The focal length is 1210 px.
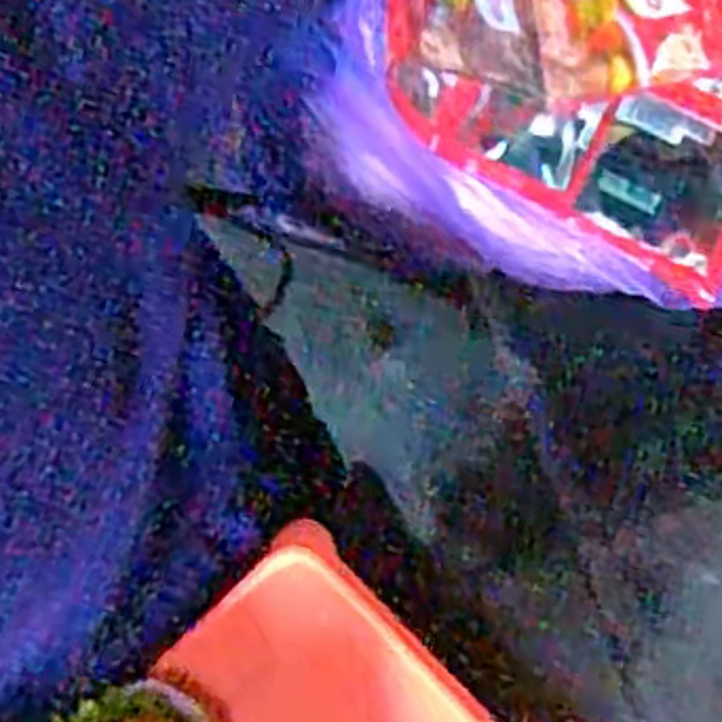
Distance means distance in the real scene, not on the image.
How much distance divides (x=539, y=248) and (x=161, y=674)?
0.260m

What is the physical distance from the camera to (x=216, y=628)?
478 mm

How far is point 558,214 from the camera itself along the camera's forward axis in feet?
1.759

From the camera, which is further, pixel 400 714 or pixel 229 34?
pixel 229 34

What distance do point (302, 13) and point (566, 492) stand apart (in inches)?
11.42

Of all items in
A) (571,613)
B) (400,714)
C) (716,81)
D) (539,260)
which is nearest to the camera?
(400,714)

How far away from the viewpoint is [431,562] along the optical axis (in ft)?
2.192

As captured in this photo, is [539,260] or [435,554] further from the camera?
[435,554]

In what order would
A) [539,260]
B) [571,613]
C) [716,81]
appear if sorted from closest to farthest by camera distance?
1. [716,81]
2. [539,260]
3. [571,613]

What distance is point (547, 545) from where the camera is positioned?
0.662 meters

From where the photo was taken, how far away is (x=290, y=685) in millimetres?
469

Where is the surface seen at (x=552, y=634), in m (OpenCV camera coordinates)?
(0.103, 0.147, 0.656)

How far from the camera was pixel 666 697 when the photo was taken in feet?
2.091

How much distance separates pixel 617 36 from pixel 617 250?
0.306 feet

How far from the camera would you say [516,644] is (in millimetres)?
658

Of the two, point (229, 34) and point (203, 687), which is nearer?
point (203, 687)

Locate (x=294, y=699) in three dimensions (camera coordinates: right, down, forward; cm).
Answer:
(-2.5, 12.9, 46.7)

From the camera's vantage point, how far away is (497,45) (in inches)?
20.67

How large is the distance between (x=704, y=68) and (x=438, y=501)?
0.908 ft

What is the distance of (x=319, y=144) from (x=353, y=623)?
26.2 centimetres

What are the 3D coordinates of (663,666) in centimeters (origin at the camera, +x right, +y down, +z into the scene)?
(15.9, 16.0, 64.1)

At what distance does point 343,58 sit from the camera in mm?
586

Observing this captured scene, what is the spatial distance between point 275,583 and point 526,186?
20.7 cm
